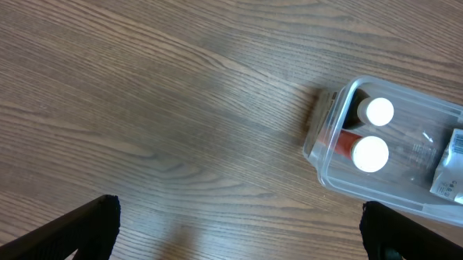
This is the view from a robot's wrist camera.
If the hand keeps moving straight where it points, how far until the fingertips are level with the white cap @ <369, 151>?
A) 13 cm
B) 25 cm
Answer:
A) 13 cm
Teleop check — nudging the hand 10 cm forward, would it still be short of the container @ <415, 135>?
A) No
B) Yes
Answer:
B) Yes
Estimate the left/right move needed to align the gripper with the container @ <415, 135>.
A) 27 cm to the left
B) 27 cm to the right
Answer:
B) 27 cm to the right
Relative to where the hand is now, is the white cap @ <369, 151> left or right?
A) left
B) right
Answer:
B) right
